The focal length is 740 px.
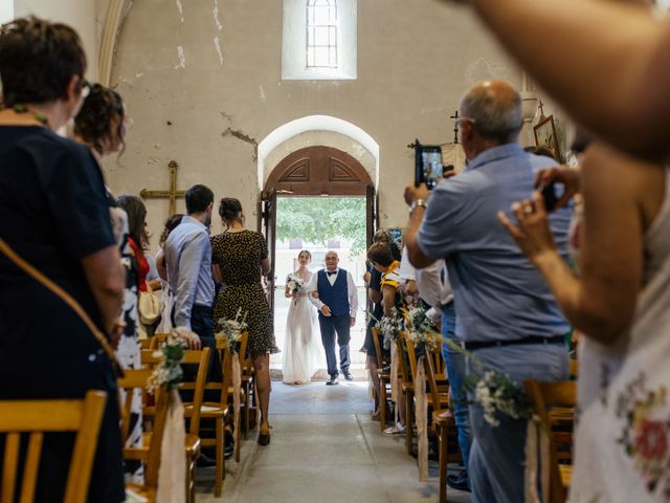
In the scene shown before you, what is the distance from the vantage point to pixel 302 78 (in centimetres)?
1084

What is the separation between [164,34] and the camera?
10664 millimetres

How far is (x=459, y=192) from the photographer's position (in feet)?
7.77

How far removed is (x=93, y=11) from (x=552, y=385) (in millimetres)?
9817

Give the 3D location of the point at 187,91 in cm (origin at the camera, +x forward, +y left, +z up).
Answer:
(1058, 210, 228)

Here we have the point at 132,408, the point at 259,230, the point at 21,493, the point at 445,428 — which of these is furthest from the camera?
the point at 259,230

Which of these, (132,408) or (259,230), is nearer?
(132,408)

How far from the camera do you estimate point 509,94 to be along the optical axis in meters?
2.48

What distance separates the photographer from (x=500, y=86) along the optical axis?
2.47 metres

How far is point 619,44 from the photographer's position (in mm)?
623

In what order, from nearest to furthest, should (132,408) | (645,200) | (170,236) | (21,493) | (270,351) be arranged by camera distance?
(645,200) < (21,493) < (132,408) < (170,236) < (270,351)

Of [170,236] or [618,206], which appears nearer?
[618,206]

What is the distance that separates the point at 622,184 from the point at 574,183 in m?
0.58

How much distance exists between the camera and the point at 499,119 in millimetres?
2455

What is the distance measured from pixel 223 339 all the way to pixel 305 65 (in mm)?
7001

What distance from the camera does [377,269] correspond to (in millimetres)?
7559

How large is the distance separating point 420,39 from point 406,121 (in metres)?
1.23

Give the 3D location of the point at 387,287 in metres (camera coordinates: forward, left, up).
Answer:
(6.73, -0.48, -0.33)

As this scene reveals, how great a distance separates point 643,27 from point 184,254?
4.63 metres

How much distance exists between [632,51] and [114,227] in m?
2.02

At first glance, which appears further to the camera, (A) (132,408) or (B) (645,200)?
(A) (132,408)

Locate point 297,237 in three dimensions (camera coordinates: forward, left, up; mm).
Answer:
(22156, 1111, 422)

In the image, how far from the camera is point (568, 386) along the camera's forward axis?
209 centimetres
